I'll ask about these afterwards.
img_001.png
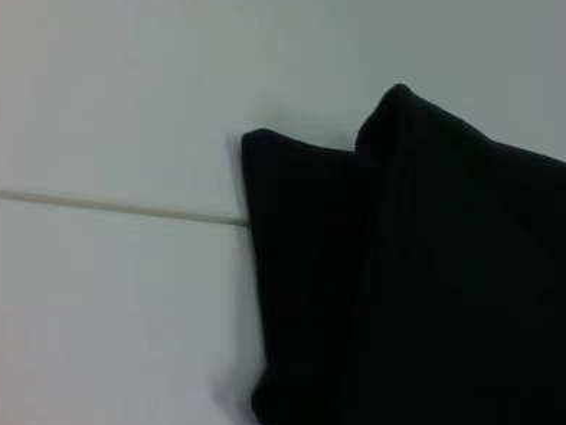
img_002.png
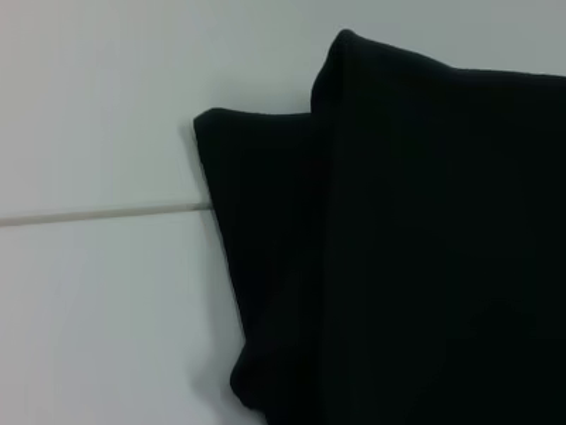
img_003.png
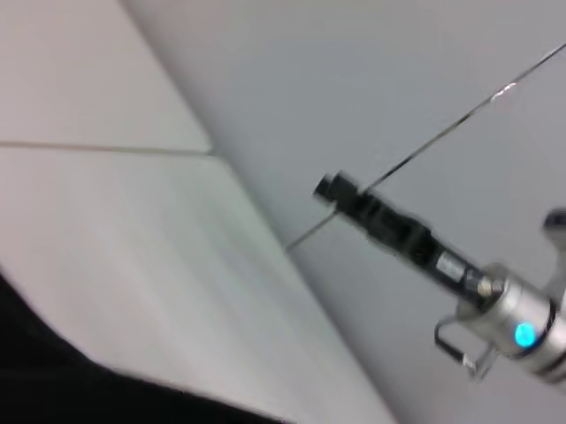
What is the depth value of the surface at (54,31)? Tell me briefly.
22.7 in.

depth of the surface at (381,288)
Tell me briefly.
Roughly 27.9 in.

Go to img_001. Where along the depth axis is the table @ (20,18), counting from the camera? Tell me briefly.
Approximately 13.7 in.

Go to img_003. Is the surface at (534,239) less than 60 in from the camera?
Yes.

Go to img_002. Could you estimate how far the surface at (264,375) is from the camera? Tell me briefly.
Close to 9.6 in.

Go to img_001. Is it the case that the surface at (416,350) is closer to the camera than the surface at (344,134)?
Yes.

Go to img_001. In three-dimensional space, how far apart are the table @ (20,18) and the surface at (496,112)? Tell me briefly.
It's about 8.8 in.

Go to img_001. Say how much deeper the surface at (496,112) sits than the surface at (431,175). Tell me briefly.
The surface at (496,112) sits 2.8 in further back.

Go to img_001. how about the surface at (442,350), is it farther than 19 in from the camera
No.

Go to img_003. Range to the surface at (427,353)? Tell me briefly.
I'd say 27.3 in.

